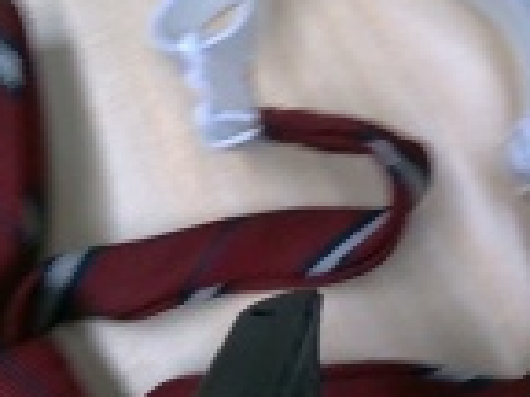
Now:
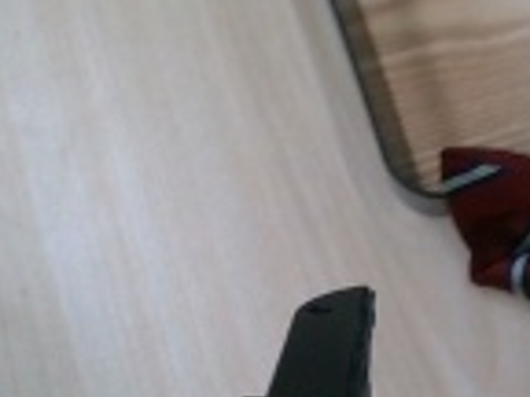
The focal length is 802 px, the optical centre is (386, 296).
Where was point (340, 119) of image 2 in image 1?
out of view
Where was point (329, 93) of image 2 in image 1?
out of view
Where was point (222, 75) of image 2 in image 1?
out of view
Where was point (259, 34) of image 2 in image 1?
out of view
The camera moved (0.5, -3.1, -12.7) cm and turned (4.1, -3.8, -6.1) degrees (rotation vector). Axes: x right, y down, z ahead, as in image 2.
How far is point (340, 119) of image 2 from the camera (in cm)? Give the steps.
Match in image 1: out of view, so can't triangulate
Estimated depth ≈ 28.4 cm
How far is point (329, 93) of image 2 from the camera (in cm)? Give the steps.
Match in image 1: out of view, so can't triangulate
Estimated depth ≈ 28.5 cm
